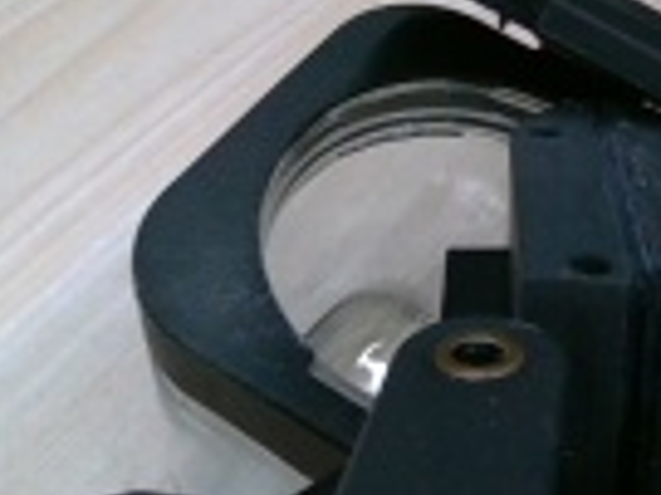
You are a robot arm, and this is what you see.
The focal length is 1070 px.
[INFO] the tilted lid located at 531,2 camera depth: 14.9cm
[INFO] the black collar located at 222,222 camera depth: 14.7cm
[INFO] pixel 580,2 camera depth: 14.6cm
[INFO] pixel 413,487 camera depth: 6.3cm
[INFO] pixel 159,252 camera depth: 14.4cm
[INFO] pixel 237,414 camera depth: 14.2cm
